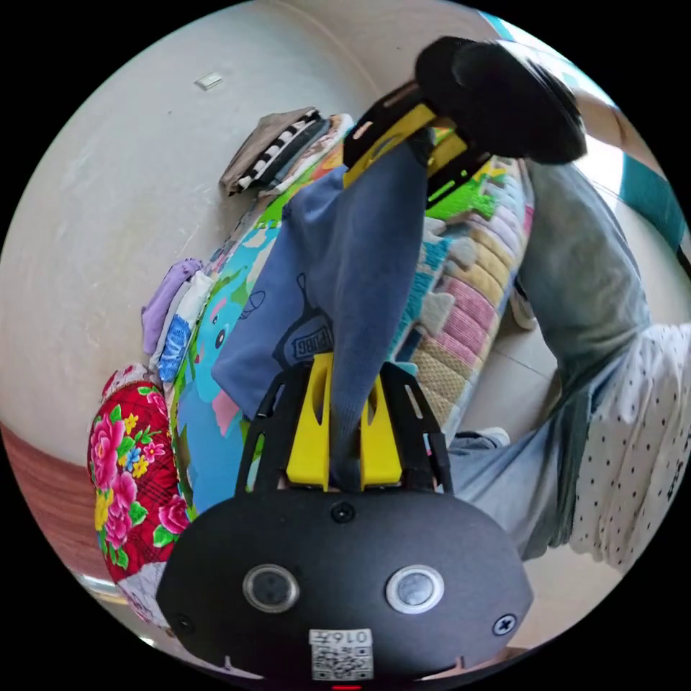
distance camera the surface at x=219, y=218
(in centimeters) 73.9 cm
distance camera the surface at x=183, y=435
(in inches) 16.3 in
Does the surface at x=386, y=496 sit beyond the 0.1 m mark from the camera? no
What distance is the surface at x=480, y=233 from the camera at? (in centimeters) 19.9 cm
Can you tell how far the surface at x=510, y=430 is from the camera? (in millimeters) 534 mm
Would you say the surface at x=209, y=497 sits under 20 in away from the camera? yes
